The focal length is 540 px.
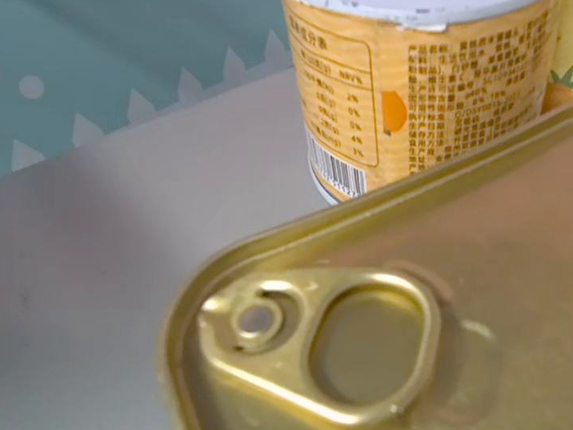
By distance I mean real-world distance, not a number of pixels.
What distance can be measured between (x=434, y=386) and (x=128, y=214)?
0.132 m

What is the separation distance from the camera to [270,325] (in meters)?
0.079

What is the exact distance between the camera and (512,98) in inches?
5.03

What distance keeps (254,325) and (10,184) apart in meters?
0.147

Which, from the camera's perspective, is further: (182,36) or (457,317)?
(182,36)

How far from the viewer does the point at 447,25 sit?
0.367 feet

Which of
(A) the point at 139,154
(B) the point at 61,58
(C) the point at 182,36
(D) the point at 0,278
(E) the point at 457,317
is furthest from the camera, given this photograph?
(C) the point at 182,36

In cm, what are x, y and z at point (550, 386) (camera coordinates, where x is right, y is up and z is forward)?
(3.5, -2.1, 6.4)

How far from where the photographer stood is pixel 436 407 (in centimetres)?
6.6

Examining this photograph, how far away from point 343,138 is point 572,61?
0.080 m

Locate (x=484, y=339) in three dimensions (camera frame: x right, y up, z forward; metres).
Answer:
(0.028, -0.017, 0.071)

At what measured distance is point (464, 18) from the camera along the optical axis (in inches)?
4.36

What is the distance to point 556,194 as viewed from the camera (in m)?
0.089

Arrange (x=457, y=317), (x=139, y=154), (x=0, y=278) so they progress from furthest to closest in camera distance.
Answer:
1. (x=139, y=154)
2. (x=0, y=278)
3. (x=457, y=317)

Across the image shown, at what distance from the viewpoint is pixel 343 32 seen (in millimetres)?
123

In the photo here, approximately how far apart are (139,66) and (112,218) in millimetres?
498

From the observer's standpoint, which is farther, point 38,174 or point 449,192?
point 38,174

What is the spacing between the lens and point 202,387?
76 mm

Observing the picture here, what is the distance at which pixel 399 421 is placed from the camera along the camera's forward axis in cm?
6.5

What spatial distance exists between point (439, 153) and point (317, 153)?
40 mm

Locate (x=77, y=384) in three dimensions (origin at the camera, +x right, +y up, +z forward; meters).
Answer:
(-0.047, -0.038, 0.140)

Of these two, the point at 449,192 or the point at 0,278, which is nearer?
the point at 449,192

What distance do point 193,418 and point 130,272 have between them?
9.5 centimetres
